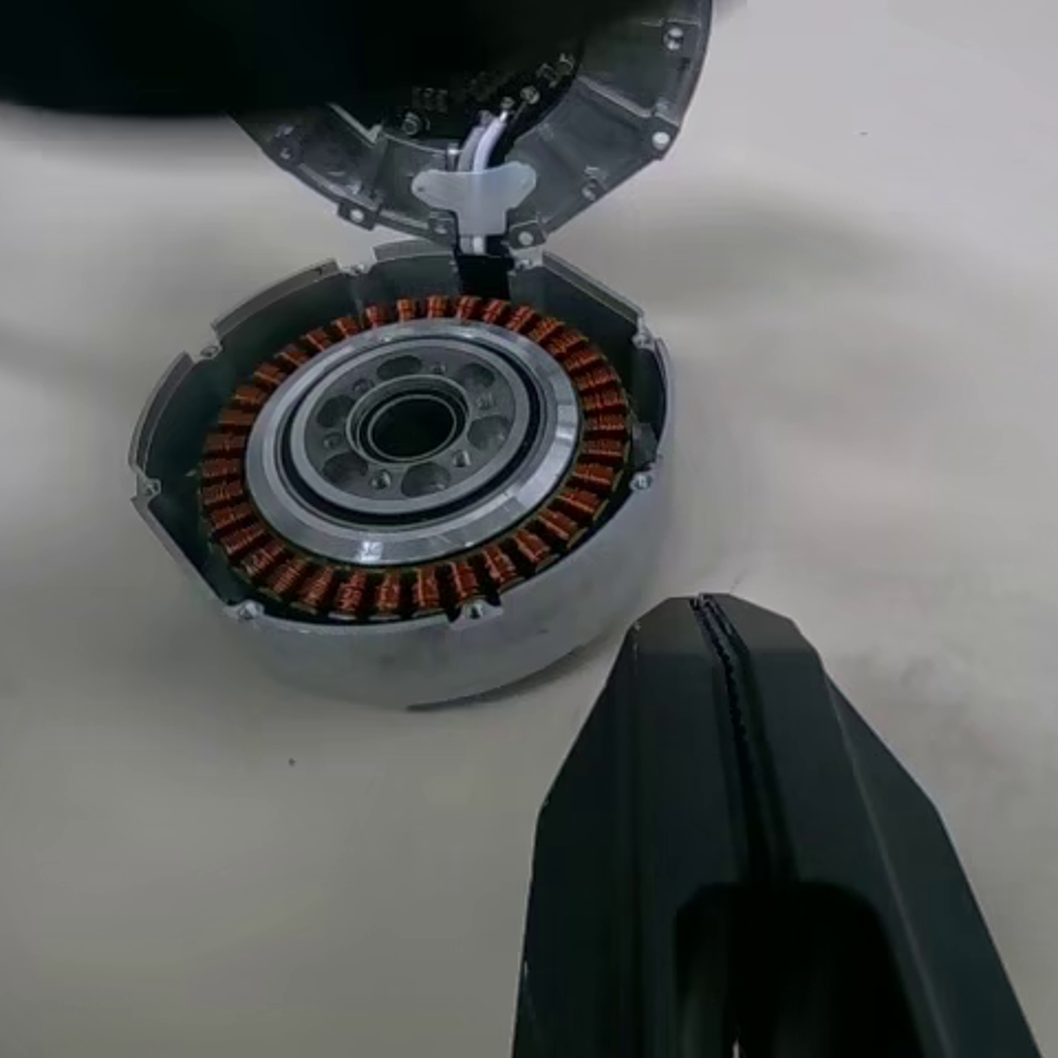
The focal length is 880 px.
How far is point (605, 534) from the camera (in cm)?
13.7
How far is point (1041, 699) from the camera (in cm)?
14.2
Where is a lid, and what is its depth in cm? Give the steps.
Position in the image: (594, 111)
Endpoints: (479, 76), (526, 248)
Size in pixels = √((526 − 479)² + (248 − 76)²) = 178 px
True size ≈ 3.2 cm
Depth = focal length × true size ÷ size in pixels = 880 × 3.2 ÷ 178 = 15.8 cm
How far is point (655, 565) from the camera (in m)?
0.161
